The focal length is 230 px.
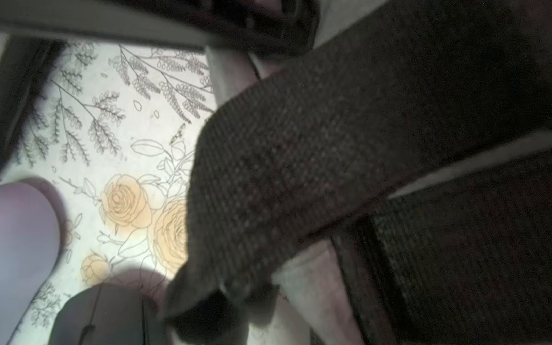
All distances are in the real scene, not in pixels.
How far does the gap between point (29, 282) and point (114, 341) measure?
66mm

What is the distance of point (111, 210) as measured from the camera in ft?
0.42

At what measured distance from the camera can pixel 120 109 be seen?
134 mm

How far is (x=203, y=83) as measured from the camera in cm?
12.7

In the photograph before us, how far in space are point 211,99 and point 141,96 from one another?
0.04 m

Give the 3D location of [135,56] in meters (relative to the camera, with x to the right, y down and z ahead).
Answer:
(-0.083, -0.064, 0.136)

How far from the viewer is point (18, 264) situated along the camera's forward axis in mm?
117

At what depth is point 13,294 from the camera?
0.392 ft

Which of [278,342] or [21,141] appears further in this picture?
[21,141]

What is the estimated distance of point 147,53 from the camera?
0.13 m

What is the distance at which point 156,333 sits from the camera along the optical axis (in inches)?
4.28

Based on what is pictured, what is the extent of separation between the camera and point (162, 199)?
125 millimetres

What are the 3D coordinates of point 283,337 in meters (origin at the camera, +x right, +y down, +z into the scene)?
(0.003, 0.074, 0.108)

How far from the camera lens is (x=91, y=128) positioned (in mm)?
136

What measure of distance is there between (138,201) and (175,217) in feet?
0.08

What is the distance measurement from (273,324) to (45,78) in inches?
7.59

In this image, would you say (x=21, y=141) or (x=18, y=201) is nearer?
(x=18, y=201)

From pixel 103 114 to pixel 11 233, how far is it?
7.2 centimetres

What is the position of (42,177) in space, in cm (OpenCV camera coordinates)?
(-14.2, 0.3, 13.9)
